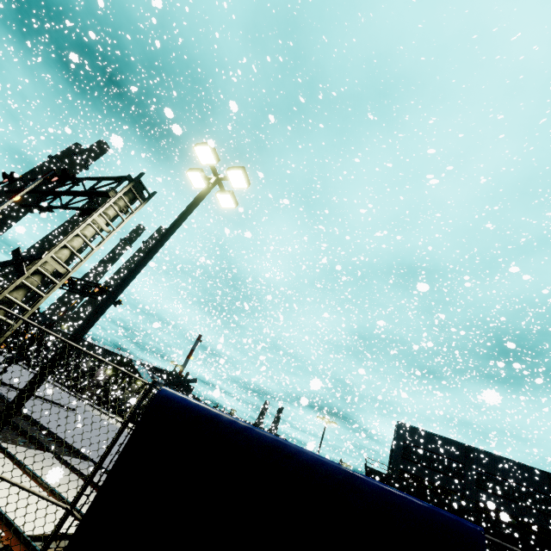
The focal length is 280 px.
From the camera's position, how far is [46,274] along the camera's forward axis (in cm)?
769

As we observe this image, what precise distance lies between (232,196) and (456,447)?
43447mm

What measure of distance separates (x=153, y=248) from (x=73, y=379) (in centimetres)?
5398

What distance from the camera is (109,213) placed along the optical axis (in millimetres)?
9305

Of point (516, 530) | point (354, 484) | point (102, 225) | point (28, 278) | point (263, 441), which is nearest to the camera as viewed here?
point (354, 484)

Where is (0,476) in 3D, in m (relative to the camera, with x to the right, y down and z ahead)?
(-3.31, 2.42, 3.32)

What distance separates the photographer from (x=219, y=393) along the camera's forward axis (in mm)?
6699

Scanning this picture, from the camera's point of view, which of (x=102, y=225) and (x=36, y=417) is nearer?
(x=102, y=225)

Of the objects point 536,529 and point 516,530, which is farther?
point 536,529

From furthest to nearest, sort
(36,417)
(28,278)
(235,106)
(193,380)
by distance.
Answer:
(36,417), (193,380), (28,278), (235,106)

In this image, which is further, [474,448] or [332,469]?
[474,448]

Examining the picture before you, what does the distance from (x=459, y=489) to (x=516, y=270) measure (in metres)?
41.2

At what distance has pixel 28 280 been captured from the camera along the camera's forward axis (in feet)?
25.0

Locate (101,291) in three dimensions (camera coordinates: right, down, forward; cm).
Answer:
(-1319, 121, 2084)

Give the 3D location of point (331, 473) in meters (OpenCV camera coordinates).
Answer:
(0.60, 2.09, 2.91)

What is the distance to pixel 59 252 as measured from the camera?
8.19m

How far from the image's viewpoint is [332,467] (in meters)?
2.96

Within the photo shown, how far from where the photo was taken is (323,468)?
9.70 feet

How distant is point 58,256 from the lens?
816 cm

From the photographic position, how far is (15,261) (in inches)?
294

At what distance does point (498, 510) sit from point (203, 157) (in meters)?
46.4

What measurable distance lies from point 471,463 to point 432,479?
5.11 meters

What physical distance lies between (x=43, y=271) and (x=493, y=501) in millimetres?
47245
